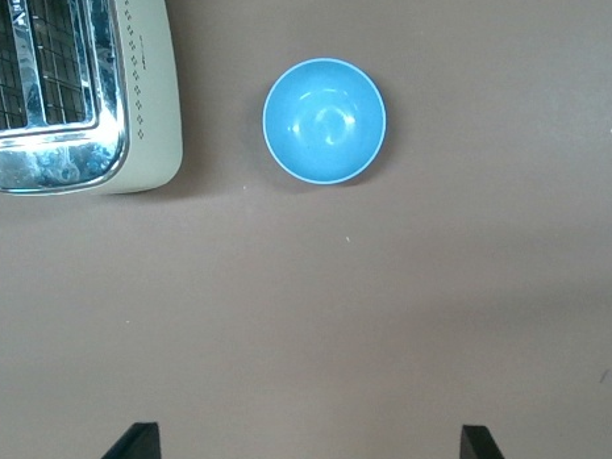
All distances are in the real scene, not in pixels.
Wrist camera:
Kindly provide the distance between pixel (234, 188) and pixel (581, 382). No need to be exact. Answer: 50 cm
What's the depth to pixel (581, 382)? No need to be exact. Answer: 61 cm
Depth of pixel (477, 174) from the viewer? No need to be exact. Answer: 60 cm
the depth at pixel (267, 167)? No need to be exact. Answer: 62 cm
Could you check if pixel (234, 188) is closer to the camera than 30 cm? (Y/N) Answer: N
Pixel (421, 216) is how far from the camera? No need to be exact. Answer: 61 cm
